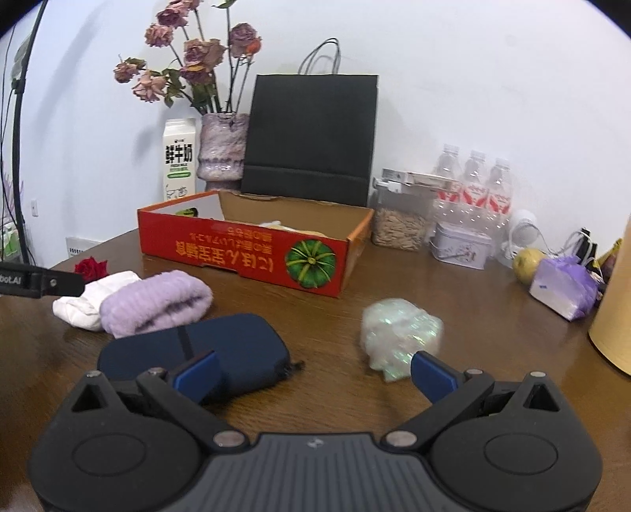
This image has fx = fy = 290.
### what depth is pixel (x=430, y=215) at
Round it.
It's 51cm away.

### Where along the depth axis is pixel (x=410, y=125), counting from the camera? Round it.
I'd estimate 54cm.

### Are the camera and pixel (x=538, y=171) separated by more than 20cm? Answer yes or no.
yes

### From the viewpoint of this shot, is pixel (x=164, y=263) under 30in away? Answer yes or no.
yes

